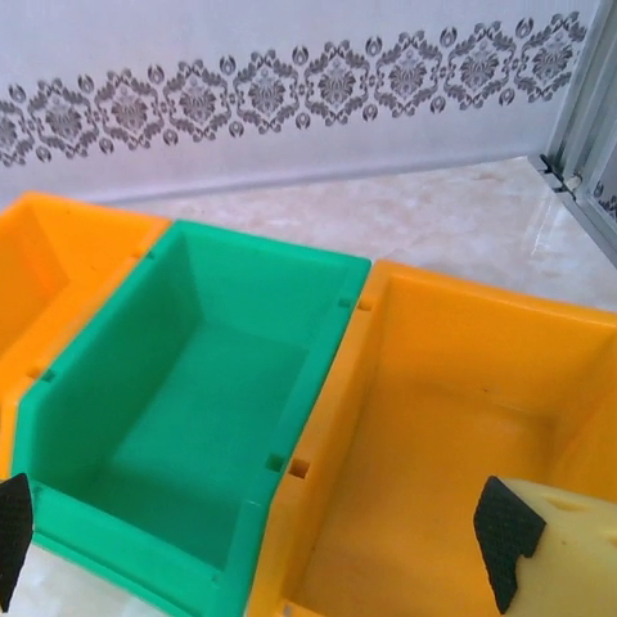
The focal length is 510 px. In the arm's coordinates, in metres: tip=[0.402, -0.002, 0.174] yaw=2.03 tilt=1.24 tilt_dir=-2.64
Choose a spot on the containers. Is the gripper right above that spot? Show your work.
Containers: at (197, 296)
Spot straight below the gripper: below the picture
Error right in the picture ~ -0.049 m
Error up in the picture ~ 0.201 m
Picture right, in the arm's axes = (cos(yaw), sin(yaw)) = (cos(2.03), sin(2.03)) = (-0.443, 0.896)
Picture up, in the arm's axes = (-sin(yaw), cos(yaw)) = (-0.896, -0.443)
Move = error right * picture right + error up * picture up = -0.049 * (-0.443, 0.896) + 0.201 * (-0.896, -0.443) = (-0.158, -0.133) m
New position = tip + move = (0.402, -0.002) + (-0.158, -0.133) = (0.244, -0.135) m
Length of the move = sqrt((-0.158)**2 + (-0.133)**2) = 0.207 m
Lined up (within 0.02 m)? 0.207 >= 0.02, so no
